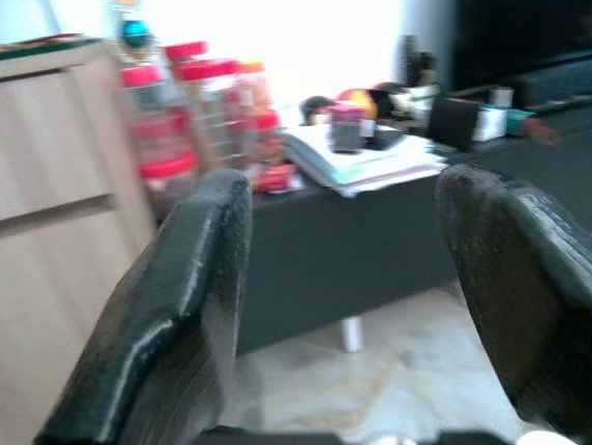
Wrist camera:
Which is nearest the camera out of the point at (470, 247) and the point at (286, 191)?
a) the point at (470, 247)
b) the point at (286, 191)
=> a)
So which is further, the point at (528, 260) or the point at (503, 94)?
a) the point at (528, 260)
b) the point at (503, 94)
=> b)
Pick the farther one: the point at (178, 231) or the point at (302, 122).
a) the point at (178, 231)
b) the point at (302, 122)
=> b)
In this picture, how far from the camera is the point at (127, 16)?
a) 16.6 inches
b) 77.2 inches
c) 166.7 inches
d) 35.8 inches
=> d)
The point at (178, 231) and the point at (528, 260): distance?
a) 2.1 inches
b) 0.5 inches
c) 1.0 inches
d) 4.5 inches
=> a)
